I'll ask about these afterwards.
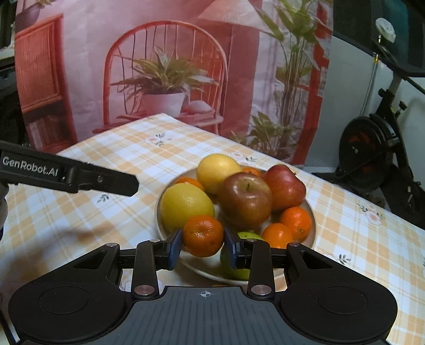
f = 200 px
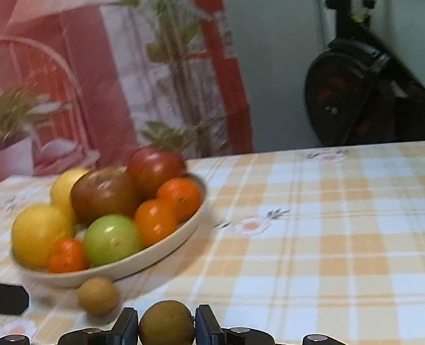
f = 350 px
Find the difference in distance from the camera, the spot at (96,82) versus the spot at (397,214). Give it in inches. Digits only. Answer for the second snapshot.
20.9
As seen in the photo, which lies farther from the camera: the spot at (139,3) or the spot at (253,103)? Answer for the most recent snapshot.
spot at (253,103)
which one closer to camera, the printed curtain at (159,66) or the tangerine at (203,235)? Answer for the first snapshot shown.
tangerine
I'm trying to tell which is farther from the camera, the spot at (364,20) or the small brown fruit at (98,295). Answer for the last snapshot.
spot at (364,20)
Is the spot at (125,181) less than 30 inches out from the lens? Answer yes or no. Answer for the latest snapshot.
yes
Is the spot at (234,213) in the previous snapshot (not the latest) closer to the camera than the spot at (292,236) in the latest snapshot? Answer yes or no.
yes
